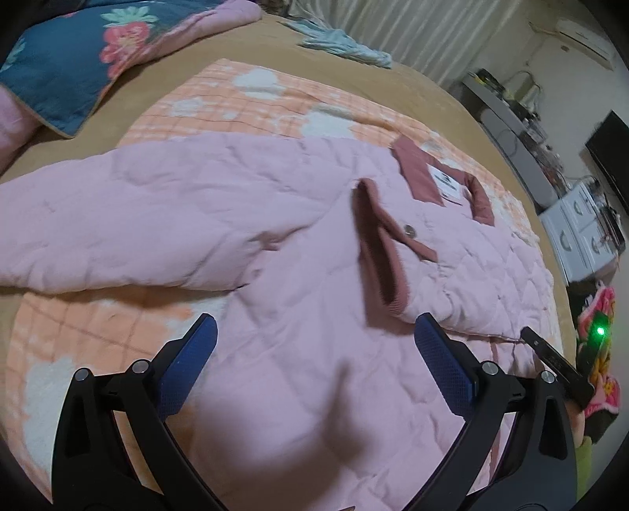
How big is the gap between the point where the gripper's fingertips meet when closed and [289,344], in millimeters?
39

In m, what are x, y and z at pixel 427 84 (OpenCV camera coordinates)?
(0.640, -0.932, 1.017)

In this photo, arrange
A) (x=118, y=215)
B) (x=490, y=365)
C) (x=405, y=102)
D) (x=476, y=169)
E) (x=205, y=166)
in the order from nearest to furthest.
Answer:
1. (x=490, y=365)
2. (x=118, y=215)
3. (x=205, y=166)
4. (x=476, y=169)
5. (x=405, y=102)

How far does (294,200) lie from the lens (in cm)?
21.7

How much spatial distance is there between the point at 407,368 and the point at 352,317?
0.220ft

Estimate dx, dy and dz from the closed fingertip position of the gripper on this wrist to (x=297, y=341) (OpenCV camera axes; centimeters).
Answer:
(-1.1, 2.7, 2.5)

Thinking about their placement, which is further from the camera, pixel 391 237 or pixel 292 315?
pixel 391 237

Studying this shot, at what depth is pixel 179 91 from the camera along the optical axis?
307 mm

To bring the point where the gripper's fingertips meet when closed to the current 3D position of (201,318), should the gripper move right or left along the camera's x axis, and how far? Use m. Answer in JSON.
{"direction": "left", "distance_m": 0.051}

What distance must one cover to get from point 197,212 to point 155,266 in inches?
2.04

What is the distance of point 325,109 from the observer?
39.0cm

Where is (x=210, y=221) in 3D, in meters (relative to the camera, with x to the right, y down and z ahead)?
(-0.076, -0.021, 0.165)

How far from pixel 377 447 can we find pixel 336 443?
0.035 meters

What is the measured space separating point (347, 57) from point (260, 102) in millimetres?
640

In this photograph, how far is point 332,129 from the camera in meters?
0.370

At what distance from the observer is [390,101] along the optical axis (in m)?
0.566

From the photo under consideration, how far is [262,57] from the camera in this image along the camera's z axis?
1.576ft

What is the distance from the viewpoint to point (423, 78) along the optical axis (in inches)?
42.83

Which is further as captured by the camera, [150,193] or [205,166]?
[205,166]

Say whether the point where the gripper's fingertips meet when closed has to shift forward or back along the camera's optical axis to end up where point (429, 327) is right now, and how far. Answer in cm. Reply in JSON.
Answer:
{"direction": "back", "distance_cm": 3.7}

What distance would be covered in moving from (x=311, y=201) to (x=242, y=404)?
0.180 m

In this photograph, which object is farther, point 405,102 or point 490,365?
point 405,102

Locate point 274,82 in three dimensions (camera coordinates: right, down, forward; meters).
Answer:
(-0.079, -0.337, 0.397)

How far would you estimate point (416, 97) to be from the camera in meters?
0.732

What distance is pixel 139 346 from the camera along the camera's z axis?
0.138 meters

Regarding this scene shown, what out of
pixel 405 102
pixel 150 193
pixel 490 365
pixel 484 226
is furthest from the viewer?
pixel 405 102
